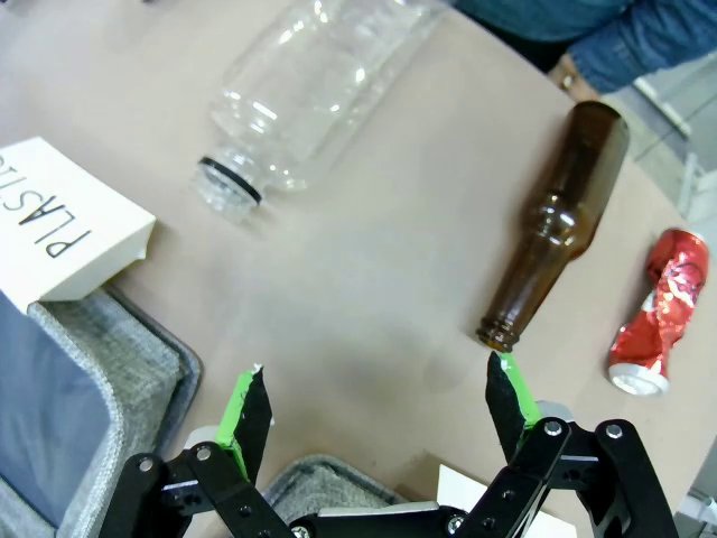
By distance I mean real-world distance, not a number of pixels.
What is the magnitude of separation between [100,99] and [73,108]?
31mm

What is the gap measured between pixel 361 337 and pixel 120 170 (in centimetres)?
21.1

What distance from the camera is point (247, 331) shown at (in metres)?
0.247

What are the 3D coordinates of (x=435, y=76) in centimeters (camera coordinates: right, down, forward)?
(6.0, -14.7, 26.6)

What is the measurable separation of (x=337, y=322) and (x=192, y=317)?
0.308 ft

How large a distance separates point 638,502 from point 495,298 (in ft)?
0.601

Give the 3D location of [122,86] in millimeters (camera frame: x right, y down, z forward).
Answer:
(-187, -158, 271)

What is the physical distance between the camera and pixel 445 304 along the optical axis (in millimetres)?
246

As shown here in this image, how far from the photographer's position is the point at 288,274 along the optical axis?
9.86 inches

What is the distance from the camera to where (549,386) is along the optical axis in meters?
0.238

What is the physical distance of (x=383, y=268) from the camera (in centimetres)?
25.0

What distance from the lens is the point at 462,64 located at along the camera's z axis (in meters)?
0.268

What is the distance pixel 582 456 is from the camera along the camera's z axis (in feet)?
0.272

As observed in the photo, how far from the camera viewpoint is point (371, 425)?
0.779 ft
